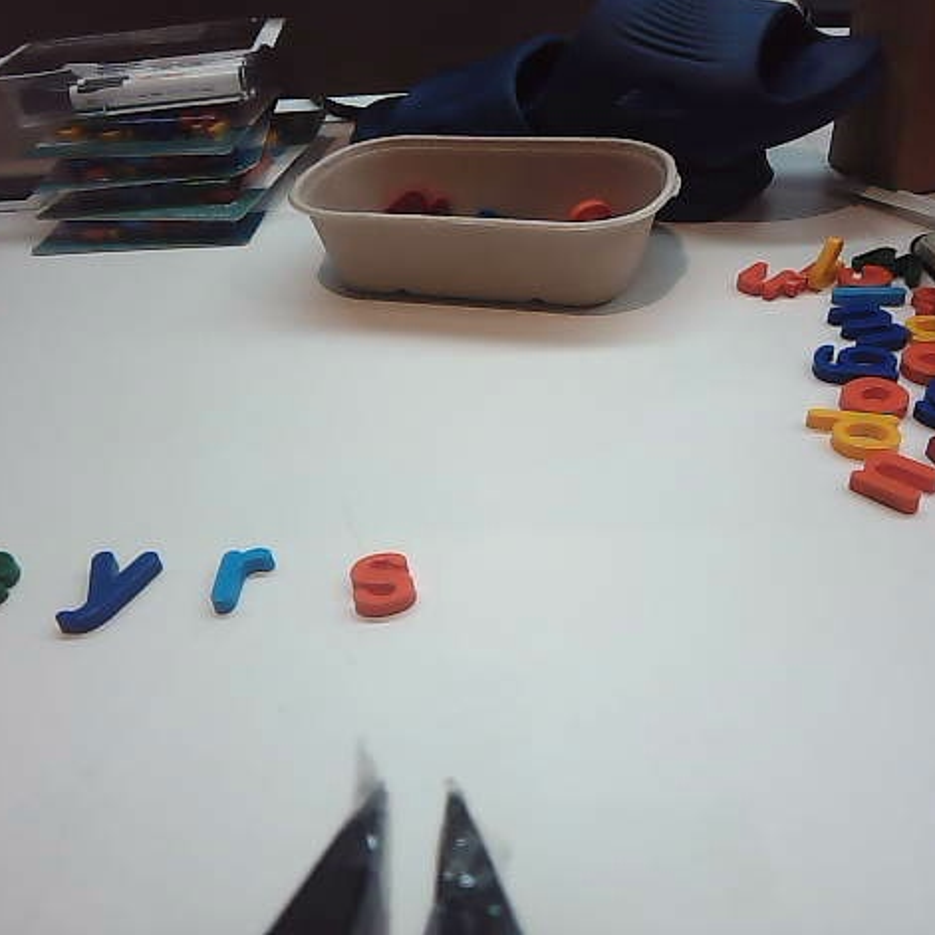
The physical length of the pale tray comes to roughly 0.161 m.
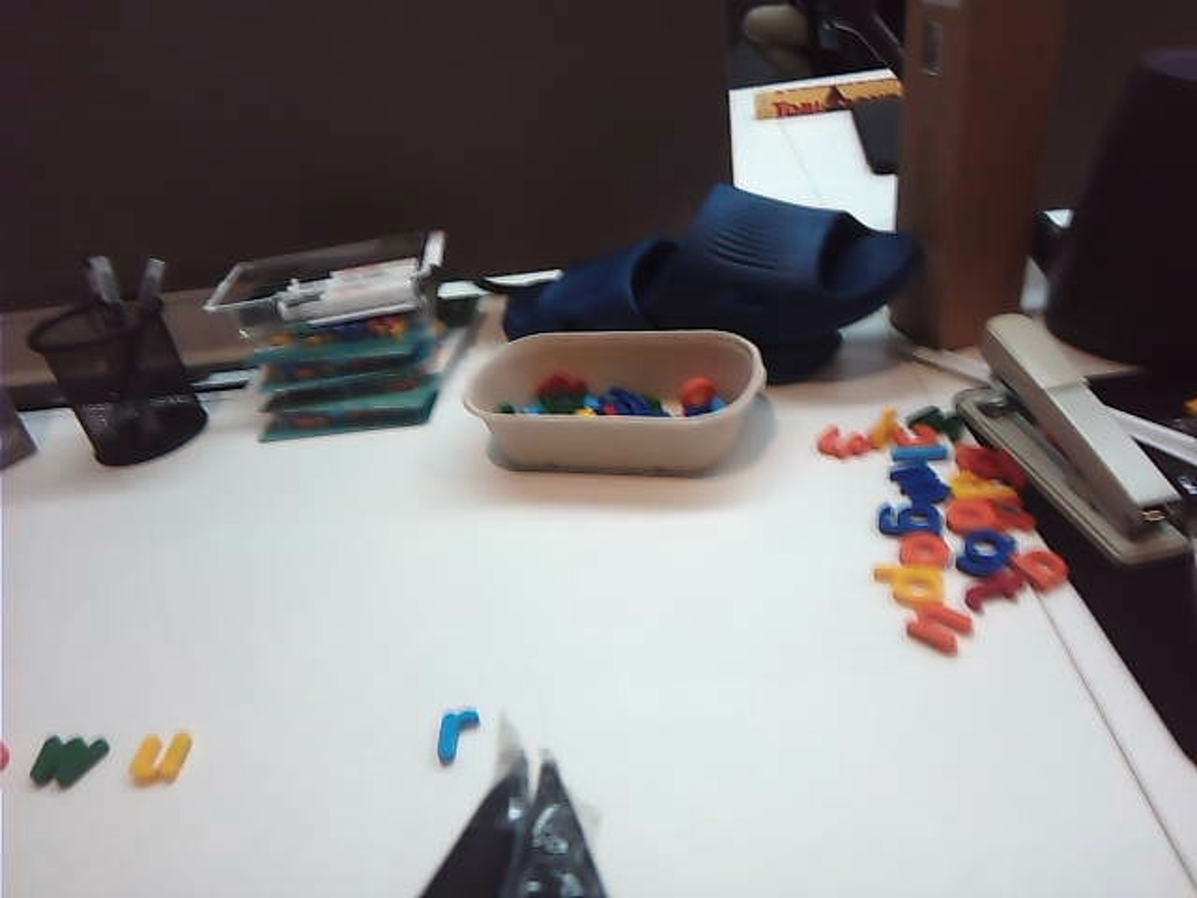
The physical length of the stapler comes to roughly 0.153 m.
